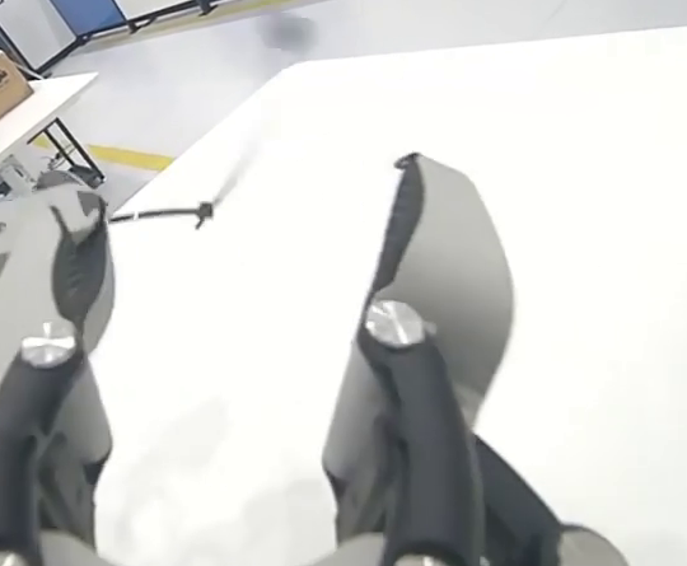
Question: The point at column 187, row 144 is how far from the camera? Answer in m. No need to be exact.
Answer: ~2.2 m.

Question: Has the point at column 377, row 13 got more than 1 m of space between it and the camera?
Answer: Yes.

Question: The point at column 622, row 65 — depth? Answer in m. No need to be exact.
Answer: ~0.4 m.

Question: How much distance separates the camera from the point at column 367, row 18? Answer in m. No need to be exact.
Answer: ~2.3 m.

